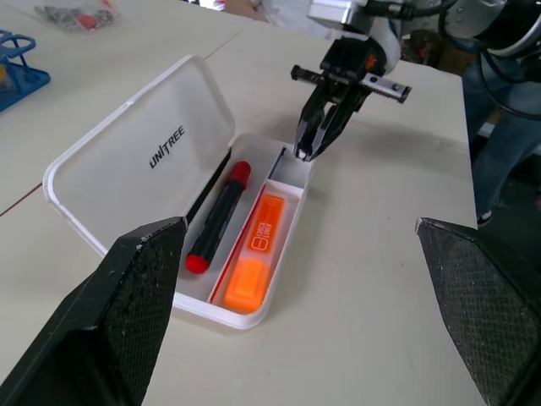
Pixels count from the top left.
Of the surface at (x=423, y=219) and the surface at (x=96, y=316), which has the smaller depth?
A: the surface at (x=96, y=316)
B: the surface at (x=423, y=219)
A: the surface at (x=96, y=316)
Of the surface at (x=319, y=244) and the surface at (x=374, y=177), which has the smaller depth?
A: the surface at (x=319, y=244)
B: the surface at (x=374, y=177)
A: the surface at (x=319, y=244)
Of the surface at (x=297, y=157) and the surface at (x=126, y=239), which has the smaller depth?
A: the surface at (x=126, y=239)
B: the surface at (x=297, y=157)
A: the surface at (x=126, y=239)
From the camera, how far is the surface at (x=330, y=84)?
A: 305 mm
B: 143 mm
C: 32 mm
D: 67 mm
A: 305 mm
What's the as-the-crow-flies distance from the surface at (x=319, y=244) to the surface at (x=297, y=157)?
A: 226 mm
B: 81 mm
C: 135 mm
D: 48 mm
B: 81 mm
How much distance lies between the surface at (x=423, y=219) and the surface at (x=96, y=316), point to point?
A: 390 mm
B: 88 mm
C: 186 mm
B: 88 mm
